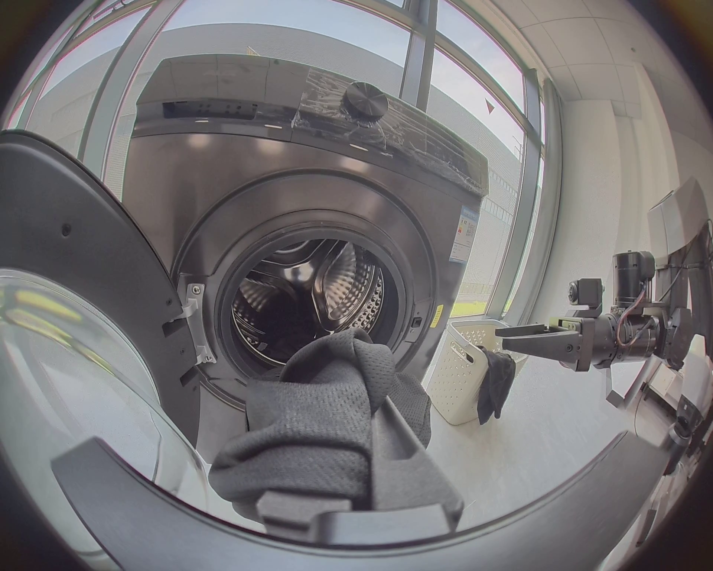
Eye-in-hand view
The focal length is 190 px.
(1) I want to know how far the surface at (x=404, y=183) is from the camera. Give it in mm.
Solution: 260 mm
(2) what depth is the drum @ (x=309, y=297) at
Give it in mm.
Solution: 578 mm
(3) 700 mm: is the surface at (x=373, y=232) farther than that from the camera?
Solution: no
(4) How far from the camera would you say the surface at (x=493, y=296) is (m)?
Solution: 1.680 m
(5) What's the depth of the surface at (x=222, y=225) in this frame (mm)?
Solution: 196 mm
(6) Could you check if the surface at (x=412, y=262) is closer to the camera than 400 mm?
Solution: yes
